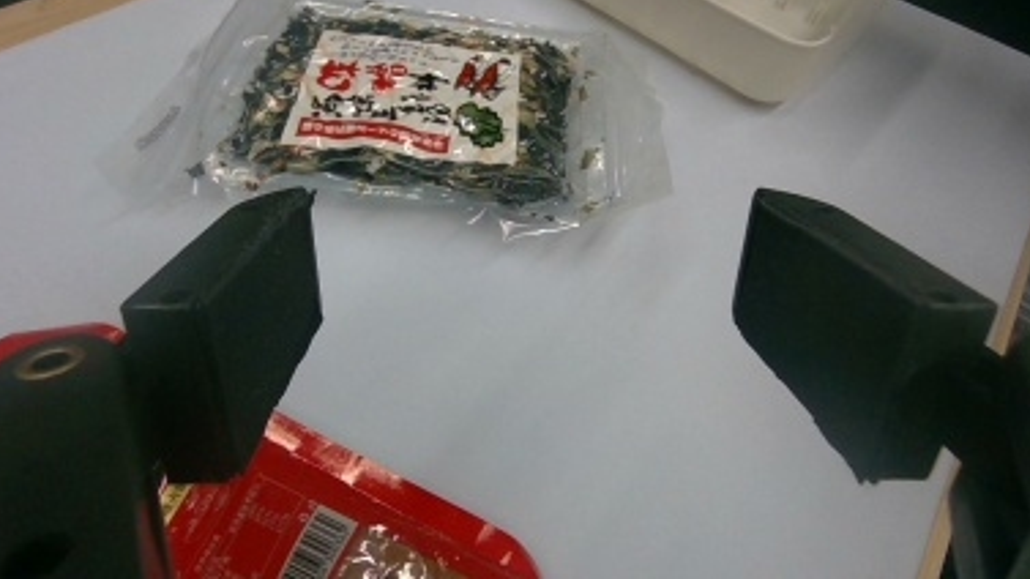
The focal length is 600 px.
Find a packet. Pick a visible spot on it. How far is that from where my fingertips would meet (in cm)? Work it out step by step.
Where the fingertips would meet: pixel (517, 226), depth ≈ 10.8 cm
Packet: pixel (340, 94), depth ≈ 31.9 cm
Forward = object depth − fingertip depth = 31.9 − 10.8 = 21.1 cm
Right of the fingertips ≈ -8.6 cm
Down from the fingertips ≈ -8.0 cm
Total distance = √(forward² + right² + down²) = √(21.1² + (-8.6)² + (-8.0)²) = 24.1 cm
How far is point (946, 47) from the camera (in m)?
0.448
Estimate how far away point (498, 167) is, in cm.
29.5
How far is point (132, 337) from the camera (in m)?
0.069
